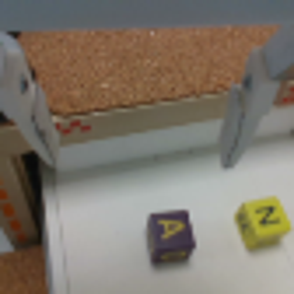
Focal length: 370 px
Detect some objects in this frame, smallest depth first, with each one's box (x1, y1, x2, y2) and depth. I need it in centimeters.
- purple letter cube: [147, 210, 196, 262], 32.1 cm
- yellow letter cube: [234, 196, 290, 248], 33.9 cm
- white tray: [46, 136, 294, 294], 36.0 cm

